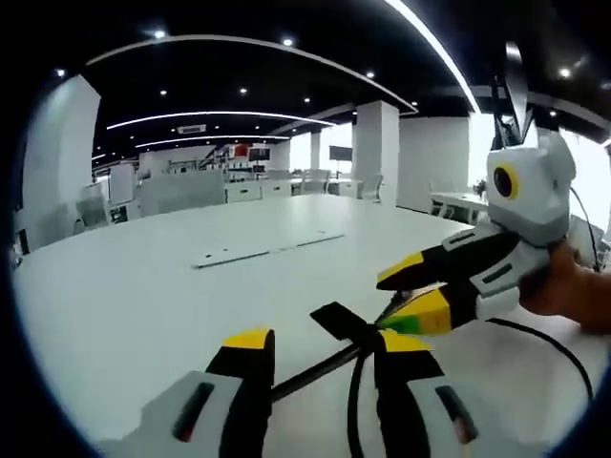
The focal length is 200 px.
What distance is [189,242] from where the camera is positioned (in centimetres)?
35.7

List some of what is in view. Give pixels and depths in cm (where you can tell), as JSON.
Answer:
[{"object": "flat black Velcro strap", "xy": [334, 317], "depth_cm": 17.9}, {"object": "long white flat strip", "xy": [263, 248], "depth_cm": 33.8}, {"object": "white desk", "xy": [134, 286]}, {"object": "black charging cable", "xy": [307, 373]}]

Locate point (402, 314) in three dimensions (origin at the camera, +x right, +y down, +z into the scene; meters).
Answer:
(0.055, 0.052, 0.118)

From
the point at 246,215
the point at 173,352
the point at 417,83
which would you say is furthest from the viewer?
the point at 417,83

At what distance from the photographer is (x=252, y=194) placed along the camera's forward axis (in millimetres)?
2170

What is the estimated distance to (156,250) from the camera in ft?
1.011

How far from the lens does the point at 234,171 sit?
572.7 cm

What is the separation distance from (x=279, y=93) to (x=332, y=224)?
450.4 centimetres

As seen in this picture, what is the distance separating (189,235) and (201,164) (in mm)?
6630

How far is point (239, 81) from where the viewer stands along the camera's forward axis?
2.790 meters

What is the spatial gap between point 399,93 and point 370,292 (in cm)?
460.8

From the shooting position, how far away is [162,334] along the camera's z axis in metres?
0.128

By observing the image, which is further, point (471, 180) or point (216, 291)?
point (471, 180)

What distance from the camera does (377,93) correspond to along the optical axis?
345.0cm

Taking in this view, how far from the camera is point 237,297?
8.04 inches

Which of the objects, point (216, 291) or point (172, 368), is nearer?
point (172, 368)

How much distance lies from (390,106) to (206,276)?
4.886m

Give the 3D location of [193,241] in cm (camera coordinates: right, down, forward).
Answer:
(-26.2, 1.4, 36.2)
